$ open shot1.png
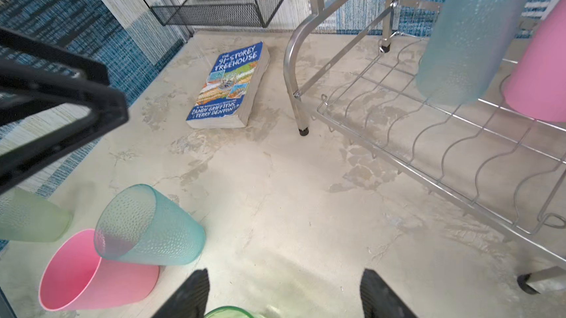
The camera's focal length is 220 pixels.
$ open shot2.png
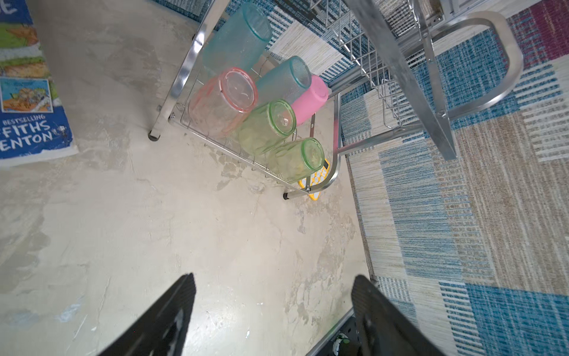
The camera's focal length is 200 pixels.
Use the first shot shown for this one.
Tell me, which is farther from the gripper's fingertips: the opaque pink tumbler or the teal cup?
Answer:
the opaque pink tumbler
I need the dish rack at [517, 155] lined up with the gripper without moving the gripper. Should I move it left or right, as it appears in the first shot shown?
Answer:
left
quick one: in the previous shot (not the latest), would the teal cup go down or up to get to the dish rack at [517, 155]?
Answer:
up
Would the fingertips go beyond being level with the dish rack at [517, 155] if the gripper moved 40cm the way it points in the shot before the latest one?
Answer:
yes
